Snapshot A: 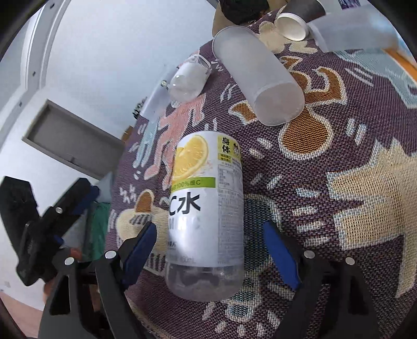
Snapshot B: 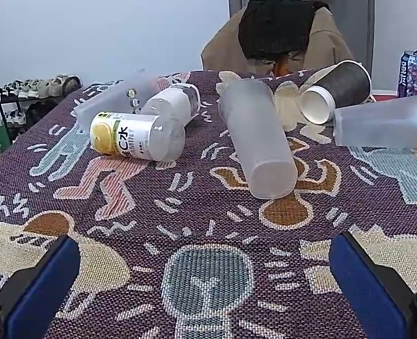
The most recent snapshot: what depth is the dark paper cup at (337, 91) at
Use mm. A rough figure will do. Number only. 480
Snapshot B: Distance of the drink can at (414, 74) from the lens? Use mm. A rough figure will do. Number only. 490
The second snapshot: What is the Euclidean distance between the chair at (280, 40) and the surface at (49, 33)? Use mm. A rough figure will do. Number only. 1609
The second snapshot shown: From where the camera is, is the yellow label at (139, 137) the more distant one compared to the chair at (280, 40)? no
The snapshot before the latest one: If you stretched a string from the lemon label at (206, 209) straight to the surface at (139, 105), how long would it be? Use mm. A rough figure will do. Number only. 2180
